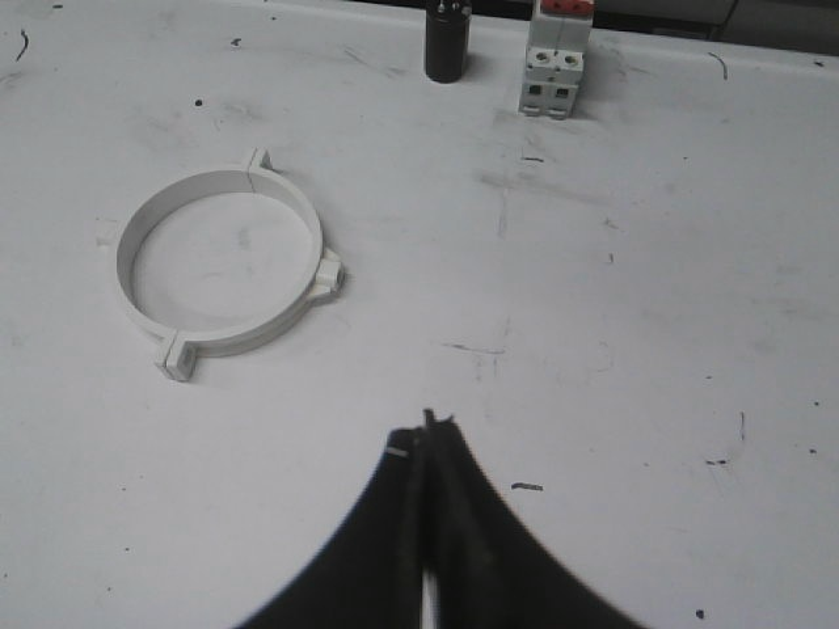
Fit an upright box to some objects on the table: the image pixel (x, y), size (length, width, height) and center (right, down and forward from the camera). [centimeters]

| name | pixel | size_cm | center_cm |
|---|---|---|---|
| white plastic ring | [178, 350] | [12.3, 12.0, 2.0] | [-11.6, -3.4, 38.0] |

